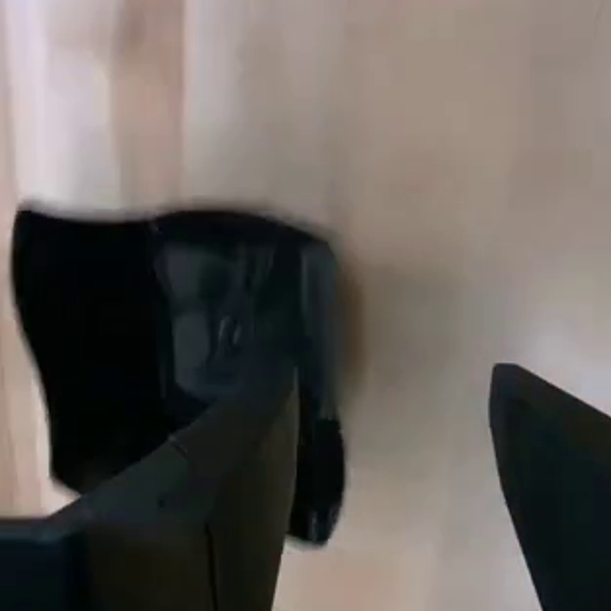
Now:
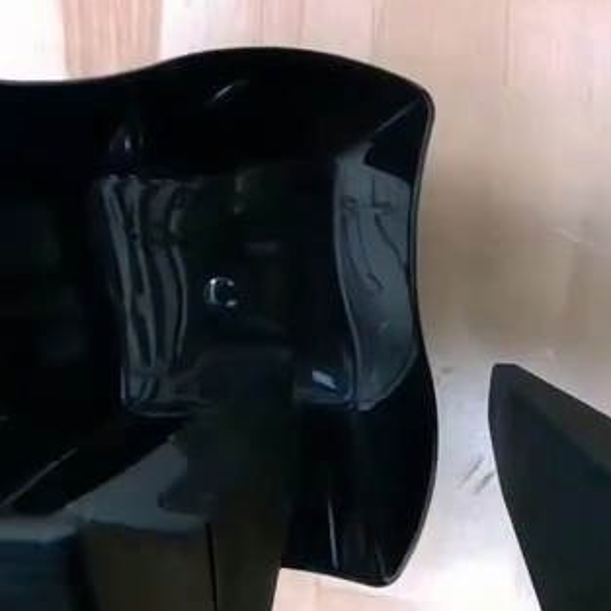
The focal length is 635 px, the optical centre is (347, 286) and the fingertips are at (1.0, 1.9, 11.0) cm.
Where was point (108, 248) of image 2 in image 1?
[158, 304]
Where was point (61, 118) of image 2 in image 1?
[115, 242]
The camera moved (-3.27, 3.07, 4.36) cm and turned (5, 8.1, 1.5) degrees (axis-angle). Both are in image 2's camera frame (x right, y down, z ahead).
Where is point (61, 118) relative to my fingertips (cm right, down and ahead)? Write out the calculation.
Same point in image 1: (115, 242)
Lens distortion: small
Corrected for the turn = (115, 242) rotated by (-5, -8.1, -1.5) degrees = (7, 304)
Disparity in y = 304 - 118 = 186 px
Pixels from centre = 304 - 286 = 18 px
Depth = (focal length · move down - pixels from centre · move ahead) / disparity = (635 · 3.07 - 18 · 4.36) / 186 = (1949.45 - 78.48) / 186 = 1870.97 / 186 = 10.1 cm
Right of the camera = (x - centre x) · depth / focal length = (61 - 347) · 10.1 / 635 = -4.5 cm
Down from the camera = (y - centre y) · depth / focal length = (118 - 286) · 10.1 / 635 = -2.7 cm
Offset = (right, down, depth) - fingertips = (-4.5, -2.7, 10.1) - (1.0, 1.9, 11.0) = (-5.5, -4.6, -0.9) cm
Between the fingers? no
